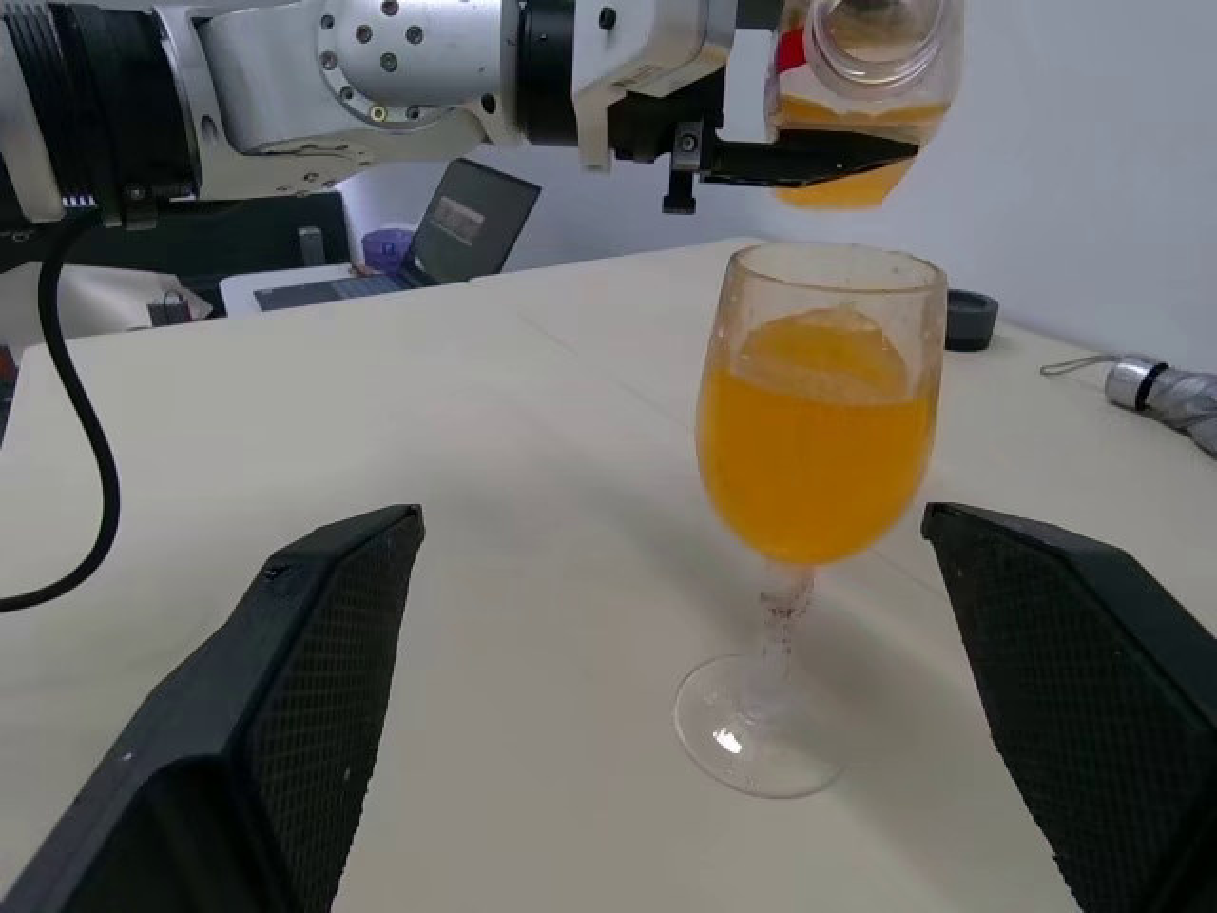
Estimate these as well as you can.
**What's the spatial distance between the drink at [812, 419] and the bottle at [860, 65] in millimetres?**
108 mm

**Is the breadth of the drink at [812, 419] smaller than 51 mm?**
no

